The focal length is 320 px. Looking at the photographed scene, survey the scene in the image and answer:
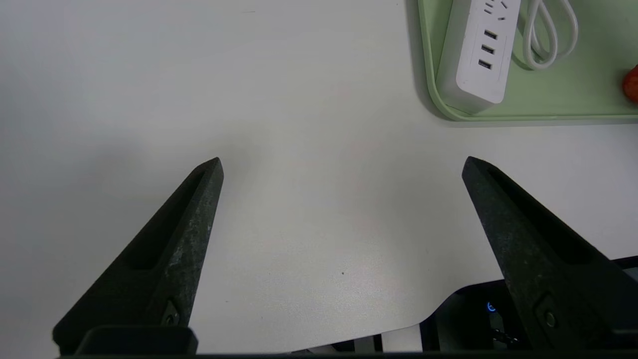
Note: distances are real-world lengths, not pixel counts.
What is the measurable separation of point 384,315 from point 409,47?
0.233 meters

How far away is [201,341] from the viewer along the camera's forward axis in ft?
0.737

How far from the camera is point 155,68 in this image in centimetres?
23.5

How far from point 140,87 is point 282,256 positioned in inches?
6.37

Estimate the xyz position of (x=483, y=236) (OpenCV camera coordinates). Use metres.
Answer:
(0.151, 0.054, 0.289)

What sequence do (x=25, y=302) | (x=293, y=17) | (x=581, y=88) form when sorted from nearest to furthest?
(x=25, y=302) → (x=293, y=17) → (x=581, y=88)

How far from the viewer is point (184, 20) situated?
9.60 inches

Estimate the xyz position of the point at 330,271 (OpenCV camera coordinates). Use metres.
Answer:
(0.012, 0.074, 0.252)

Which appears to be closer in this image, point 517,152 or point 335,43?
point 335,43

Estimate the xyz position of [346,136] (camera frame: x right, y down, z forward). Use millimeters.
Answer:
(25, -34, 267)

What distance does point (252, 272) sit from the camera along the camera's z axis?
23.8cm

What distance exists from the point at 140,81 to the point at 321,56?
14.0 centimetres

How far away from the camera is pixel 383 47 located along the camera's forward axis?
0.929 ft

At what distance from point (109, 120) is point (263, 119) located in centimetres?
10.8

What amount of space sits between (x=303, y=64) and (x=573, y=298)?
0.237 meters

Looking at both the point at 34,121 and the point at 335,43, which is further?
the point at 335,43

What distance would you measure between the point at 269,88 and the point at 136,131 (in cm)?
10.2

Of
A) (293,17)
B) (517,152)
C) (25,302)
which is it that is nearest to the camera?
(25,302)

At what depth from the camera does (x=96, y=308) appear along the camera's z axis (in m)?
0.066

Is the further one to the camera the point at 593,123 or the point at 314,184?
the point at 593,123

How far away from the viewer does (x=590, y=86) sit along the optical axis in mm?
336

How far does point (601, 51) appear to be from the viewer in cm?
34.4

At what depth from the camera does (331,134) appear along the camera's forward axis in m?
0.264
